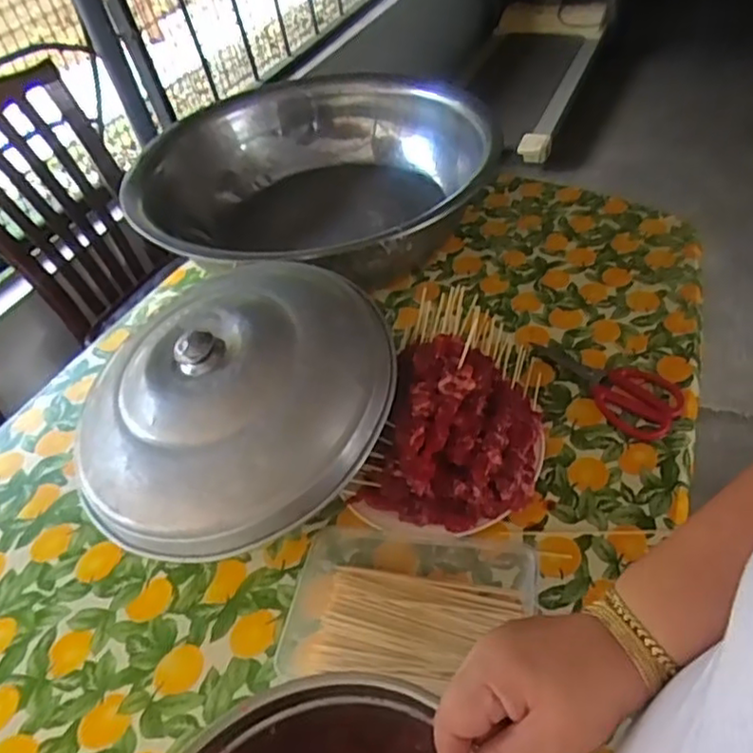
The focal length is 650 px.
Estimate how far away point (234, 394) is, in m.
0.641
